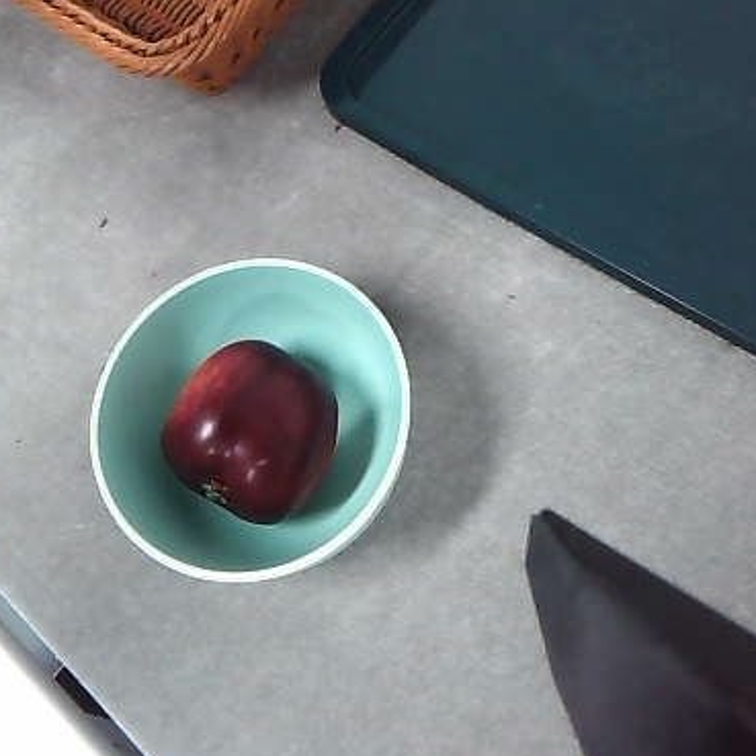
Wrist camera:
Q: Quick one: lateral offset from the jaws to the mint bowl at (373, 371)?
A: Right 0.045 m.
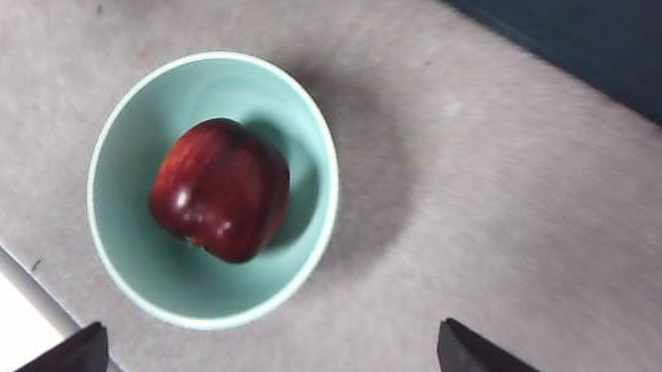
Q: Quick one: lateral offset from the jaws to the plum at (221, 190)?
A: Left 0.024 m.
